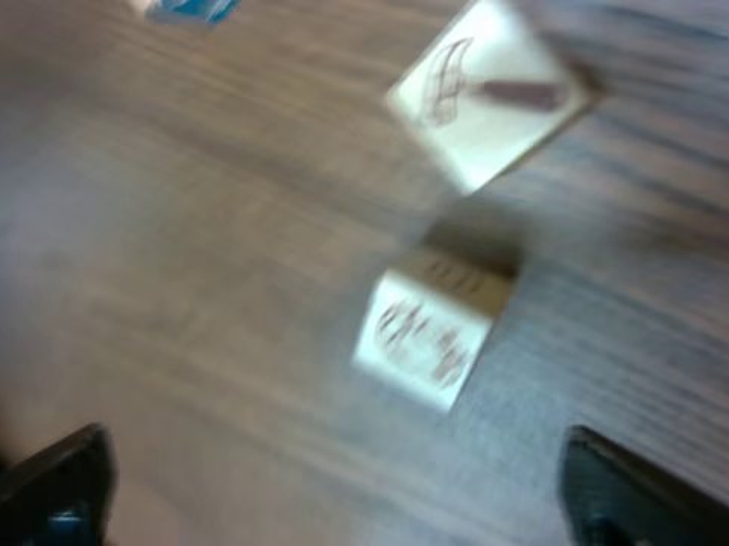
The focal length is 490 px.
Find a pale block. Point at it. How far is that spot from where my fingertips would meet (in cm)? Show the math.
Where the fingertips would meet: pixel (333, 451), depth ≈ 9.5 cm
Pale block: pixel (488, 93), depth ≈ 10.1 cm
Ahead = object depth − fingertip depth = 10.1 − 9.5 = 0.6 cm
Right of the fingertips ≈ 3.2 cm
Down from the fingertips ≈ -7.2 cm
Straight-line distance = √(ahead² + right² + down²) = √(0.6² + 3.2² + (-7.2)²) = 7.9 cm
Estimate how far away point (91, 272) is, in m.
0.24
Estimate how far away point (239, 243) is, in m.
0.19
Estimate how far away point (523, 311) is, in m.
0.14
